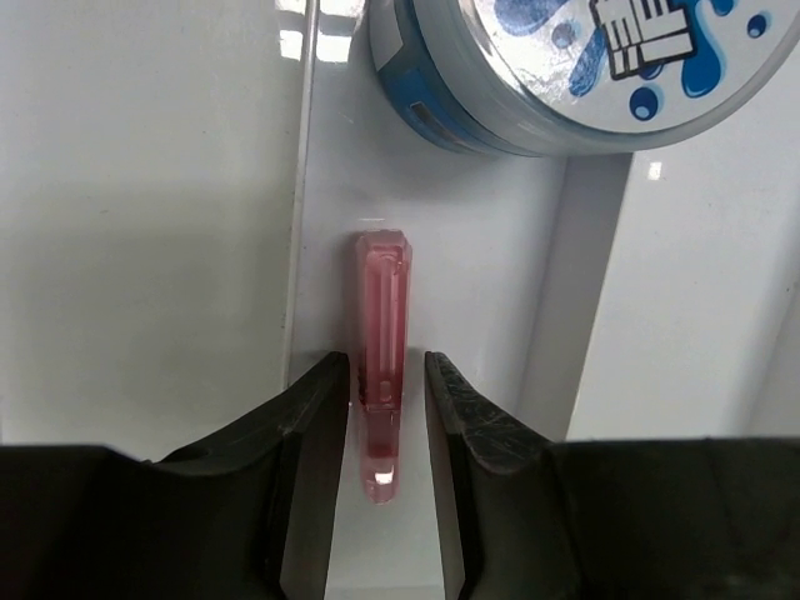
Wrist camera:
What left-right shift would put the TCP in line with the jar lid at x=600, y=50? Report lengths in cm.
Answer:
3.3 right
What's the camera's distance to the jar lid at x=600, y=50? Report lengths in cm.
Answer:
6.7
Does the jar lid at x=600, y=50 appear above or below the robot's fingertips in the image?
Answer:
above
